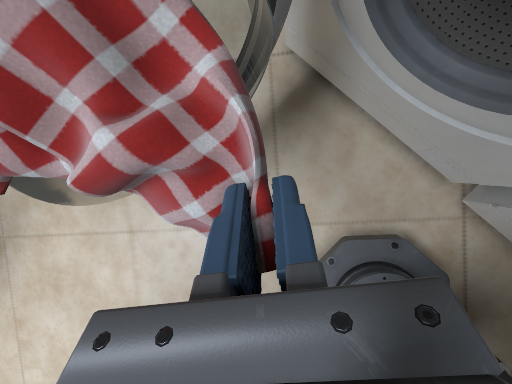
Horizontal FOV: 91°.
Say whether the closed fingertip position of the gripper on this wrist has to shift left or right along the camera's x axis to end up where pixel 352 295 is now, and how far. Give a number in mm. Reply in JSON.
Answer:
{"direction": "right", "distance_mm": 18}

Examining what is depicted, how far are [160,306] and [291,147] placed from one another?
0.713 metres

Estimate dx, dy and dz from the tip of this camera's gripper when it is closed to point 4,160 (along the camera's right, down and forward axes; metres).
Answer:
(-0.147, -0.026, 0.010)

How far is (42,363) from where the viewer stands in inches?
37.14

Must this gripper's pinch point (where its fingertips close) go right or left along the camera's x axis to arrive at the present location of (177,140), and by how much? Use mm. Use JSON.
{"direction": "left", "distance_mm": 44}

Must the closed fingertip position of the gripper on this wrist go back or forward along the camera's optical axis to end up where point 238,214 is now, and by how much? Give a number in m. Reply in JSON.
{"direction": "back", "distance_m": 0.028}

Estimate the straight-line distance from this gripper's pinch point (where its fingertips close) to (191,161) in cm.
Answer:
4.5

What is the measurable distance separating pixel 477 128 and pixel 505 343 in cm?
68.3

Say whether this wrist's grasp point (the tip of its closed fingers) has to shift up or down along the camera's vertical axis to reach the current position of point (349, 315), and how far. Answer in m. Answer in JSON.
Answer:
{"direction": "down", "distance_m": 0.020}

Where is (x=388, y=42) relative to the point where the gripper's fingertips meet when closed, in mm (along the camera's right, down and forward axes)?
(223, -266, 298)

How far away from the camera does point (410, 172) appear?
0.708m

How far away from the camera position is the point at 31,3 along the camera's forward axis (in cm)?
10.3

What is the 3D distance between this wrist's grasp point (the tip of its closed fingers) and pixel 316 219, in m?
0.654

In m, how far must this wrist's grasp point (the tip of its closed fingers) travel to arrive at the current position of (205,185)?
0.037

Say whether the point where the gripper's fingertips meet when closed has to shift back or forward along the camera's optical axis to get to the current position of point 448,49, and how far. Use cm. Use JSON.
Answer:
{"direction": "forward", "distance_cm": 28.9}

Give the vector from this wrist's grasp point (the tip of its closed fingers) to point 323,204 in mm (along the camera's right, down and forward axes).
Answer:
(197, 29, 618)

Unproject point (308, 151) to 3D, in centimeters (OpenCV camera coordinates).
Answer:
(15.6, -12.1, 74.4)

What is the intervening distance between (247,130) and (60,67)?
9.1cm

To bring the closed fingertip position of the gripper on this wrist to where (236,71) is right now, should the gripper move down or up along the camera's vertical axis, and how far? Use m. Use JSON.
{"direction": "up", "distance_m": 0.069}

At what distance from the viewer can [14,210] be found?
90.9 centimetres
